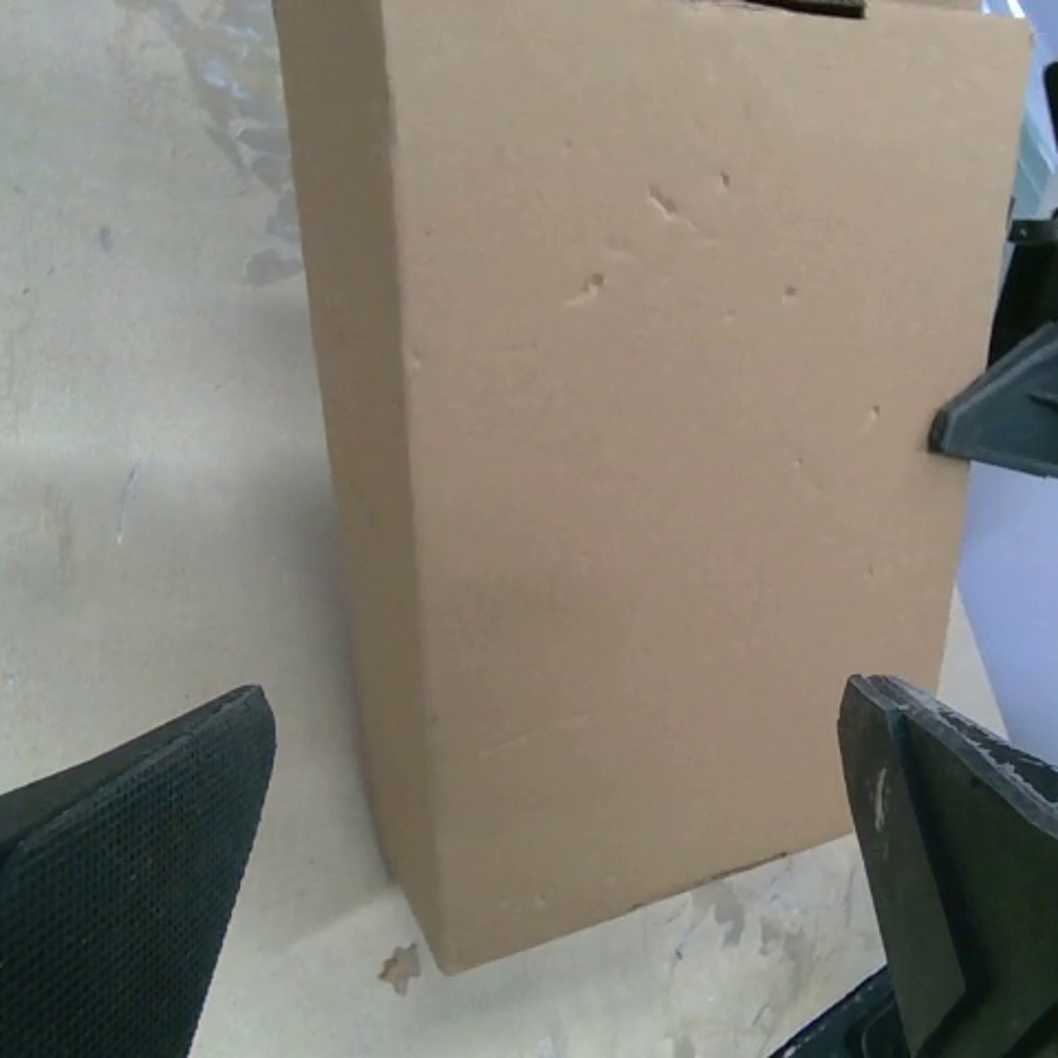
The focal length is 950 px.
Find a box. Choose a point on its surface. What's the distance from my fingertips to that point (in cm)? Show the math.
Where the fingertips would meet: pixel (569, 693), depth ≈ 14.8 cm
Box: pixel (655, 199), depth ≈ 21.8 cm
Ahead = object depth - fingertip depth = 21.8 - 14.8 = 7.0 cm
Right of the fingertips ≈ 1.6 cm
Down from the fingertips ≈ -10.2 cm
Total distance = √(ahead² + right² + down²) = √(7.0² + 1.6² + (-10.2)²) = 12.5 cm
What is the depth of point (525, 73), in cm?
19.3
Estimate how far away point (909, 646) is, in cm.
31.0
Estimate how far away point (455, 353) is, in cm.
20.9
